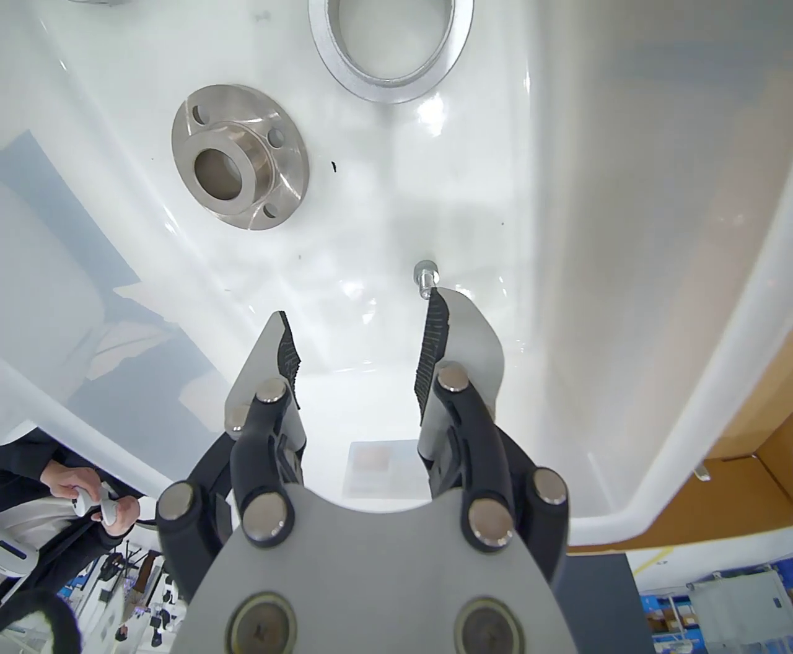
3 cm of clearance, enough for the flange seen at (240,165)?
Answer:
No
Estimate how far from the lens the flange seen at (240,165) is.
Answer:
About 10.5 cm
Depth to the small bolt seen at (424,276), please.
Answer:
About 15.2 cm
